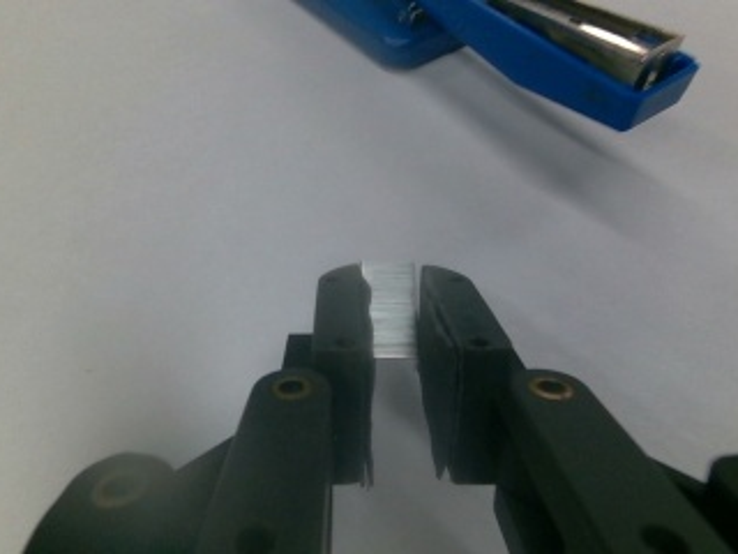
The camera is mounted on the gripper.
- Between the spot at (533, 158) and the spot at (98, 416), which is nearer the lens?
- That would be the spot at (98, 416).
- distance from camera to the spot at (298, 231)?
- 14.7 centimeters or so.
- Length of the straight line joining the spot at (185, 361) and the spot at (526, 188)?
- Approximately 11.0 centimeters.
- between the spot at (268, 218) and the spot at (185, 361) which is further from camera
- I think the spot at (268, 218).
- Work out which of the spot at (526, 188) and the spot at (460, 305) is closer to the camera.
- Looks like the spot at (460, 305).
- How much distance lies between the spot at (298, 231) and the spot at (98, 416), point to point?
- About 7.1 centimeters, straight-line.
